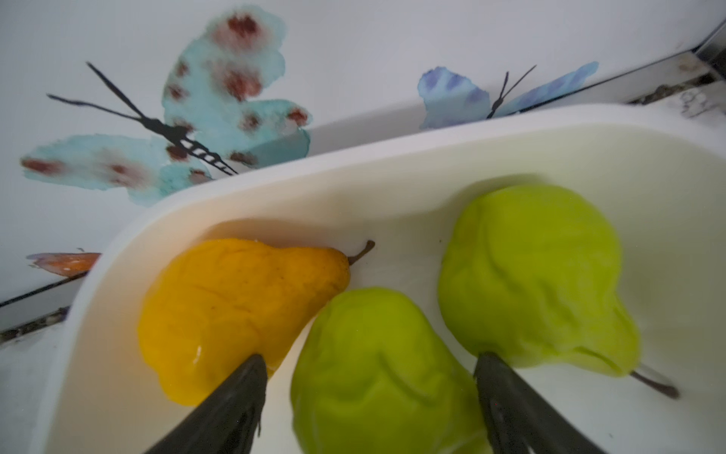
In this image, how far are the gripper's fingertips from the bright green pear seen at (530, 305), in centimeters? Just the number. 6.1
